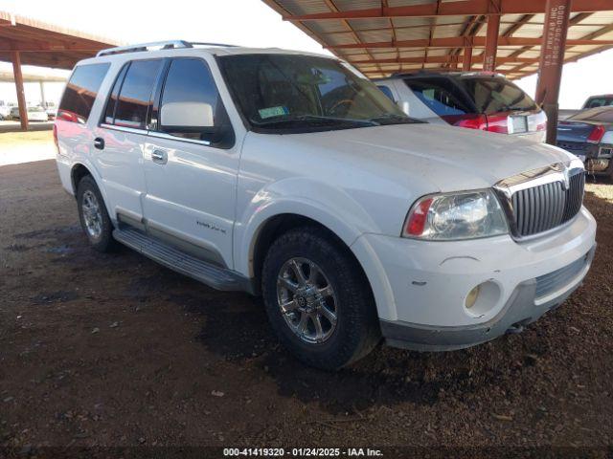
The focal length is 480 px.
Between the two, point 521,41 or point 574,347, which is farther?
point 521,41

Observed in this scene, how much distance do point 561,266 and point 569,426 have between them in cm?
80

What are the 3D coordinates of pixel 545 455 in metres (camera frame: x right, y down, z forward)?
(1.09, 1.03, 2.20)

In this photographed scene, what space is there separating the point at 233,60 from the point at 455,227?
2.05 m

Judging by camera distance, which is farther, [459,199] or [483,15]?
[483,15]

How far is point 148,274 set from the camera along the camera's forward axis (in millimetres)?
4543

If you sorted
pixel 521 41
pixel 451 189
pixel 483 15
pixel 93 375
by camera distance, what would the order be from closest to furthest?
1. pixel 451 189
2. pixel 93 375
3. pixel 483 15
4. pixel 521 41

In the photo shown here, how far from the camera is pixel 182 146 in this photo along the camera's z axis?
3465mm

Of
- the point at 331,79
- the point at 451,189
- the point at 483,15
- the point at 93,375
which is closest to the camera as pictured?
the point at 451,189

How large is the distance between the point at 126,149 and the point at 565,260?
3.40 m

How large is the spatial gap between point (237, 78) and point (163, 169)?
0.92 metres

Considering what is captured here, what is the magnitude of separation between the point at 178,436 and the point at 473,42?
75.7 ft

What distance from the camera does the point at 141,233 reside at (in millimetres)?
4348

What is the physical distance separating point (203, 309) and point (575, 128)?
314 inches

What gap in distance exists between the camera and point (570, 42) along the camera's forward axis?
21.3 meters

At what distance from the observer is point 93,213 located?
5.14 m

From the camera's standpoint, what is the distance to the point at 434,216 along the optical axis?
2.29m

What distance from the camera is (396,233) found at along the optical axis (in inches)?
91.2

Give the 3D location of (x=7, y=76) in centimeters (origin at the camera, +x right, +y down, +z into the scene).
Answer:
(-4080, -2096, 6575)

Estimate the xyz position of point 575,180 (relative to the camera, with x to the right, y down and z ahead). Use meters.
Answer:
(1.66, -0.31, 2.99)

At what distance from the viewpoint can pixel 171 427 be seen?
95.0 inches

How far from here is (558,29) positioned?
355 inches

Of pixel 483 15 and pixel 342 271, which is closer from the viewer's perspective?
pixel 342 271
